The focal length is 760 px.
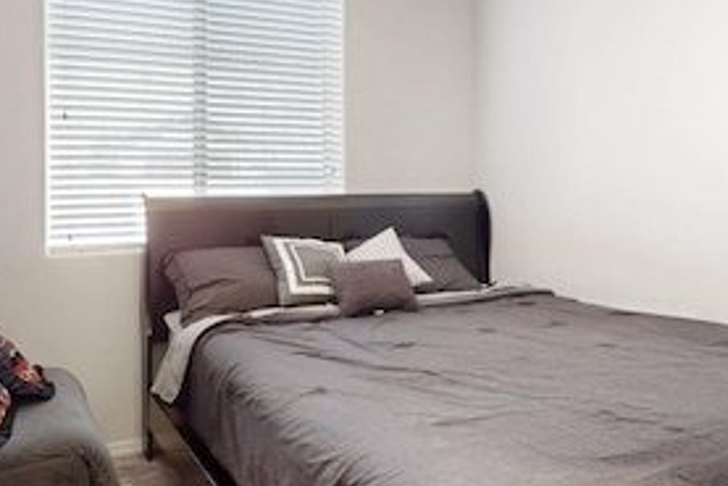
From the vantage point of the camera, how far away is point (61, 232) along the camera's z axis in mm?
3459

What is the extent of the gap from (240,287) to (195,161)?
0.79 m

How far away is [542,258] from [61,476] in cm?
237

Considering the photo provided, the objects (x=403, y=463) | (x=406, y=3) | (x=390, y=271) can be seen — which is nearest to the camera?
(x=403, y=463)

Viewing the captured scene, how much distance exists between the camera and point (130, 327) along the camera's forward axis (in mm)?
3561

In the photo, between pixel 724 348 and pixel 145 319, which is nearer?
pixel 724 348

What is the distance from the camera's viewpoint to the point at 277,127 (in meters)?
3.84

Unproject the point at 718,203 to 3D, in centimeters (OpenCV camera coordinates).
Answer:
(139, -16, 285)

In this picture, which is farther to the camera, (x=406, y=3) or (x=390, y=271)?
(x=406, y=3)

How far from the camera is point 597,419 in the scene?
5.43 feet

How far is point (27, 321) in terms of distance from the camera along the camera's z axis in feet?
11.1

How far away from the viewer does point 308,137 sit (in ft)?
12.8

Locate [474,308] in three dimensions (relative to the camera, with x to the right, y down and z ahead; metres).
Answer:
(0.48, 0.27, 3.21)

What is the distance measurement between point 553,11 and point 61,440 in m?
2.80

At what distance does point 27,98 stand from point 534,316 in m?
2.29

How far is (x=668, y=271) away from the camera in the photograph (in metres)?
3.10

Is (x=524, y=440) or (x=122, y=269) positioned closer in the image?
(x=524, y=440)

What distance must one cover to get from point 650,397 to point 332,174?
2.44m

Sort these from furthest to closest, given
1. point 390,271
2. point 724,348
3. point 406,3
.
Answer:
point 406,3, point 390,271, point 724,348

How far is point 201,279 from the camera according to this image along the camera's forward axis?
3230 mm

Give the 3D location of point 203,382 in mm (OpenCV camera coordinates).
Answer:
(-515, 450, 2644)

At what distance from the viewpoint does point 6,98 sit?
130 inches

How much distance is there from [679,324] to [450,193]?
5.77ft
